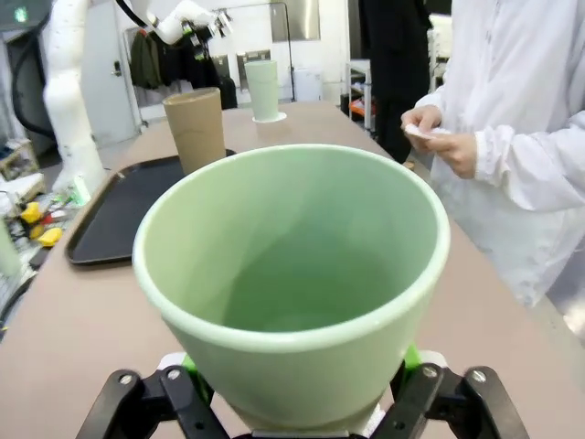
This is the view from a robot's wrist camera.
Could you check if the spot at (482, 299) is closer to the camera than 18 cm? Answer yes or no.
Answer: No
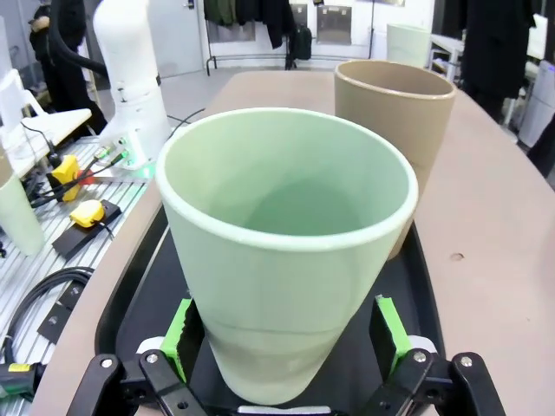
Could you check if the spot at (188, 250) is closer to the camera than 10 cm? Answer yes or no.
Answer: Yes
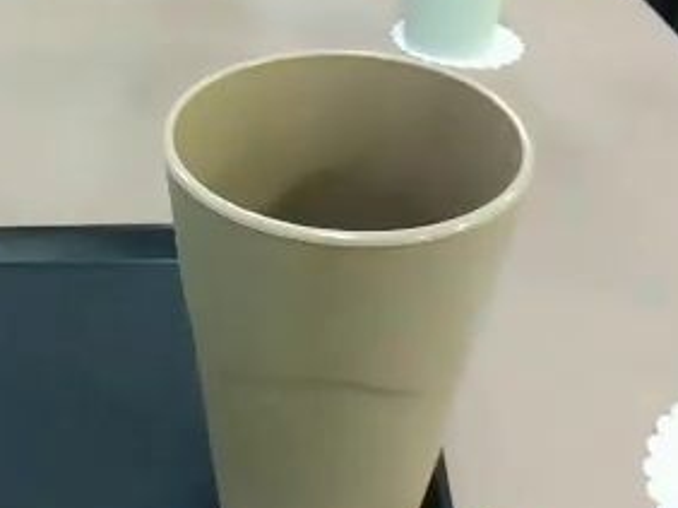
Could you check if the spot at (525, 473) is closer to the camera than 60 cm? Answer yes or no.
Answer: Yes
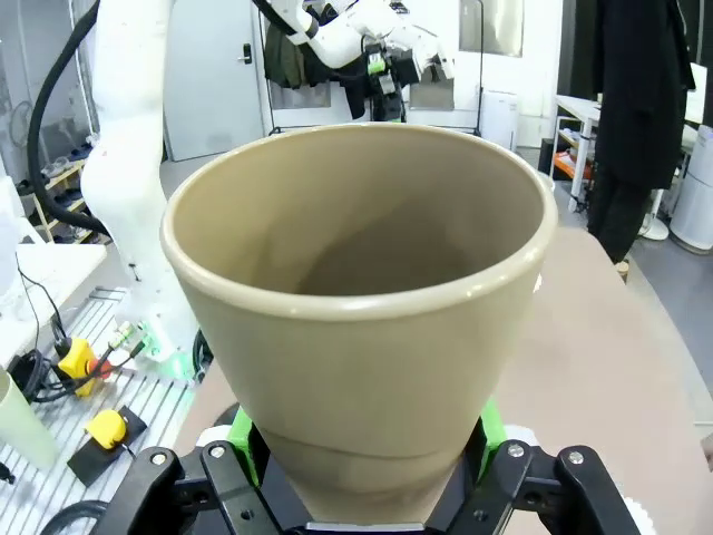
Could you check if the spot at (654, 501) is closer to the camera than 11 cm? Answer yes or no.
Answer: No
